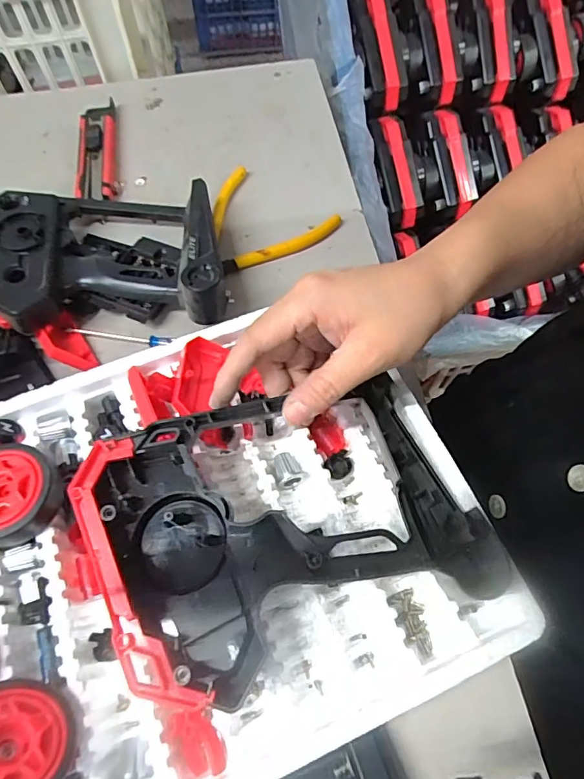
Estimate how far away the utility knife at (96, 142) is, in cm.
47.8
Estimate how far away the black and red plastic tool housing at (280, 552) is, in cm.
26.5
